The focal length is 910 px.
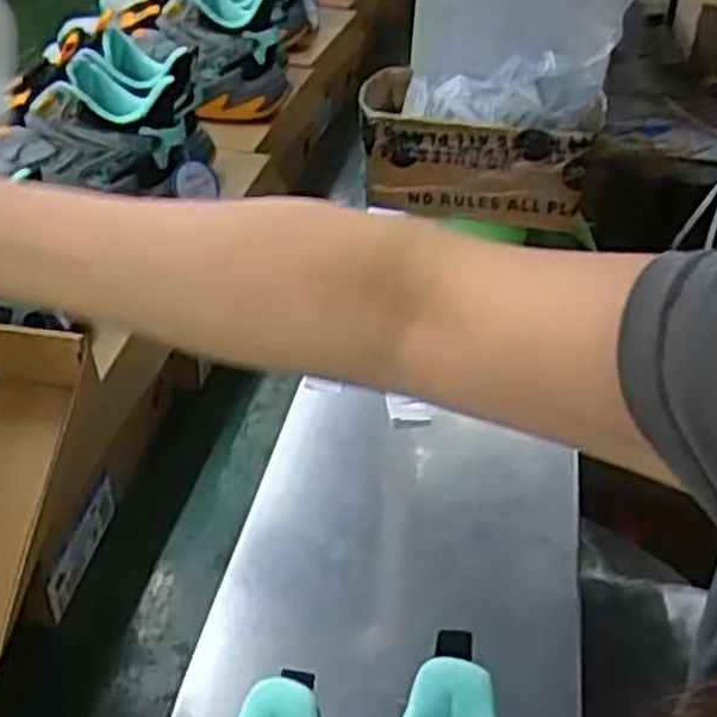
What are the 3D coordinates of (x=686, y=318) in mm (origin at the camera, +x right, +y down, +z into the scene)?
(104, -13, 286)

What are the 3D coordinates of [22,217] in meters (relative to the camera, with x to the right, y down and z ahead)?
(-0.140, -0.059, 0.382)

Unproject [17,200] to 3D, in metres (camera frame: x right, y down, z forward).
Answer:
(-0.143, -0.066, 0.386)

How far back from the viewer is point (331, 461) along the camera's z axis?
68.5 centimetres

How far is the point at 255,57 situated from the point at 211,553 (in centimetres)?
55.6

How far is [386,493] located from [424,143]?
387 millimetres

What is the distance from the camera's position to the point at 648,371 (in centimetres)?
29.2

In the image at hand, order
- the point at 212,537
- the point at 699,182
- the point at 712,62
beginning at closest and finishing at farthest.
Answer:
the point at 212,537 → the point at 699,182 → the point at 712,62

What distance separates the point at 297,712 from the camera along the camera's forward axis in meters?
0.394

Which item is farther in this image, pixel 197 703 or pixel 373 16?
pixel 373 16

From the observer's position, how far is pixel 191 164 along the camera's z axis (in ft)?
2.532

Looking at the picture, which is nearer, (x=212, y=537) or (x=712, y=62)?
(x=212, y=537)

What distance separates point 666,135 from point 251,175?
66.1 cm

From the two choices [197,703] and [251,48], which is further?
[251,48]

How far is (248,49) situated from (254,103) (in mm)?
57

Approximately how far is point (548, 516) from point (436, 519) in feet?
0.262

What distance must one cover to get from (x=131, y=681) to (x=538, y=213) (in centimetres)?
58.6

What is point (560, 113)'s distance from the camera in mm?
899

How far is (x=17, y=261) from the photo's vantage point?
38.7 cm

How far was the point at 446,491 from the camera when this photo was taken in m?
0.668

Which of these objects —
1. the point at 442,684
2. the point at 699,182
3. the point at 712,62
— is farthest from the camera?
the point at 712,62

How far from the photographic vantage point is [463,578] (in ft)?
2.033

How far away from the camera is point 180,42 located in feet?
3.134
